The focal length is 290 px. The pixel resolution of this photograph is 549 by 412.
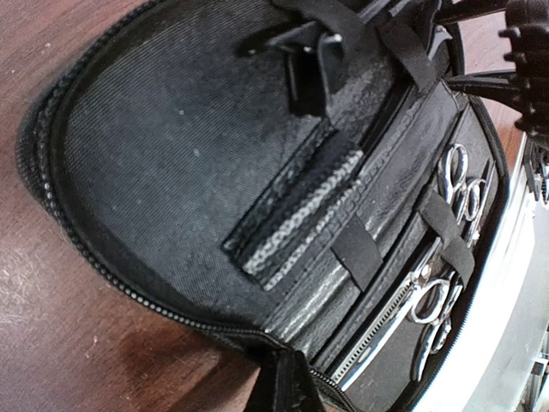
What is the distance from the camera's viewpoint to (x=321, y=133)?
0.10 metres

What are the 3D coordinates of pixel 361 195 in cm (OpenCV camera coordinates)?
(3.2, -0.8, 11.1)

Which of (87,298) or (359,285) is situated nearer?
(87,298)

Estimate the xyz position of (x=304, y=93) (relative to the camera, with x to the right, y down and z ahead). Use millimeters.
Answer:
(8, -42, 94)

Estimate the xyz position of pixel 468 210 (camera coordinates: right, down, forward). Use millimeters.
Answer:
(120, -3, 159)

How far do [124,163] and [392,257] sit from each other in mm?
113

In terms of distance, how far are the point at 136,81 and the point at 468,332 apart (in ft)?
0.86

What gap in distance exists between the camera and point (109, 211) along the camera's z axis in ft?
0.24

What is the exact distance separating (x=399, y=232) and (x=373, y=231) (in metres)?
0.02

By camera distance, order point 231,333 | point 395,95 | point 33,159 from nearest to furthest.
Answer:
point 33,159 → point 231,333 → point 395,95

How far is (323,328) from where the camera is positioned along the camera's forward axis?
0.358 feet

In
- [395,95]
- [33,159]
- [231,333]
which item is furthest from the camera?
[395,95]

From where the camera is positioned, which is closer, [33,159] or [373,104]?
[33,159]

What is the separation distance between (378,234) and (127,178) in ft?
0.33

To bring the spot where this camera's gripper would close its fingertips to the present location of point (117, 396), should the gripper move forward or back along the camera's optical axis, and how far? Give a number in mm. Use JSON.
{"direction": "back", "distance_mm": 17}

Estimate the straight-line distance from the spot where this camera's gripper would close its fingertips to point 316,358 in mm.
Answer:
22

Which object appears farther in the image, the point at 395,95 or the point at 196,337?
the point at 395,95

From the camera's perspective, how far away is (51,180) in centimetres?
6.3

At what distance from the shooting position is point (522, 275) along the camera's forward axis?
260mm

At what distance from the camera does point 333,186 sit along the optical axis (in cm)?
9.5

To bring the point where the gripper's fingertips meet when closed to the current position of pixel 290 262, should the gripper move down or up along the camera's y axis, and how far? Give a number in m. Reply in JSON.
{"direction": "up", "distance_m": 0.037}

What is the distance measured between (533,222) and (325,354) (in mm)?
351

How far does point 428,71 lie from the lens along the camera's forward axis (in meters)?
0.11

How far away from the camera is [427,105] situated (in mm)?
133

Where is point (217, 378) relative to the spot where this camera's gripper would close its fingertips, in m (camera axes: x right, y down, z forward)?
(-0.025, 0.008, 0.001)

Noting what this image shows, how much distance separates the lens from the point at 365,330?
0.380ft

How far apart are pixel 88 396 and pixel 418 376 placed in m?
0.17
